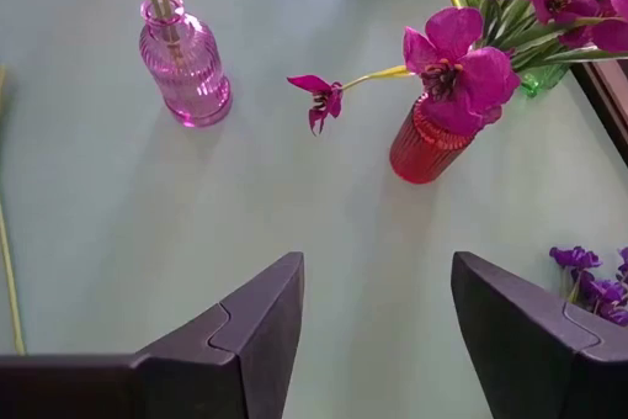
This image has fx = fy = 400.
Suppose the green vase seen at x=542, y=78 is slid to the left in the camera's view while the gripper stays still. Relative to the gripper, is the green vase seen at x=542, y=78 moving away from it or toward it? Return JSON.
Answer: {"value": "toward it"}
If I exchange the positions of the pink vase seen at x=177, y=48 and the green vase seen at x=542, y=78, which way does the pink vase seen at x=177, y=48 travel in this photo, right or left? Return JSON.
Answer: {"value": "right"}
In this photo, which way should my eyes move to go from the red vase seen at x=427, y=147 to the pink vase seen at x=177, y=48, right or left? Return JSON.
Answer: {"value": "left"}
